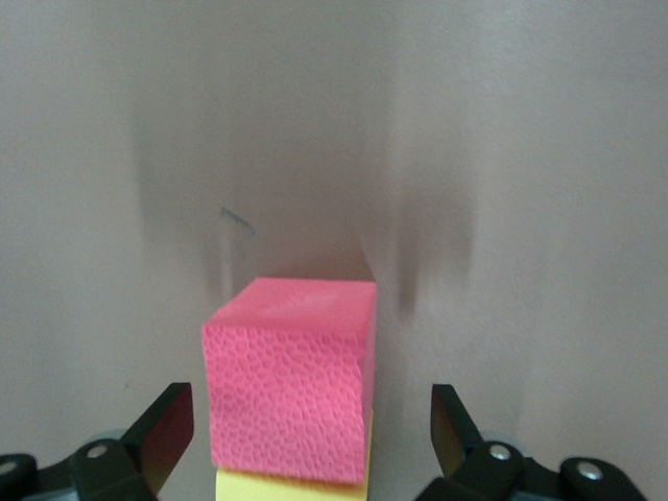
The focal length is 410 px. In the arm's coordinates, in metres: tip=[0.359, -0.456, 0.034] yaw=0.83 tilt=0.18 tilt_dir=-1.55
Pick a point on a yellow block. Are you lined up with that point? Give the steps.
Yellow block: at (235, 485)
Going straight down, the gripper lands at: (311, 407)
Offset right in the image: about -0.027 m
Offset up in the image: about -0.024 m
Image right, in the arm's axes = (cos(yaw), sin(yaw)) = (cos(0.83), sin(0.83)) = (0.675, 0.738)
Image up, in the arm's axes = (-sin(yaw), cos(yaw)) = (-0.738, 0.675)
Move = offset right * image right + offset up * image up = -0.027 * (0.675, 0.738) + (-0.024) * (-0.738, 0.675) = (-0.001, -0.036) m
New position = tip + move = (0.359, -0.456) + (-0.001, -0.036) = (0.358, -0.492) m
Length of the move = sqrt((-0.001)^2 + (-0.036)^2) = 0.036 m
Lined up (within 0.02 m)? 0.036 >= 0.02, so no
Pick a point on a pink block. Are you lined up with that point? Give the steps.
Pink block: at (290, 347)
Going straight down, the gripper lands at: (311, 407)
Offset right in the image: about -0.003 m
Offset up in the image: about 0.035 m
Image right, in the arm's axes = (cos(yaw), sin(yaw)) = (cos(0.83), sin(0.83)) = (0.675, 0.738)
Image up, in the arm's axes = (-sin(yaw), cos(yaw)) = (-0.738, 0.675)
Move = offset right * image right + offset up * image up = -0.003 * (0.675, 0.738) + 0.035 * (-0.738, 0.675) = (-0.028, 0.021) m
New position = tip + move = (0.359, -0.456) + (-0.028, 0.021) = (0.331, -0.435) m
Length of the move = sqrt((-0.028)^2 + 0.021^2) = 0.035 m
Lined up (within 0.02 m)? 0.035 >= 0.02, so no
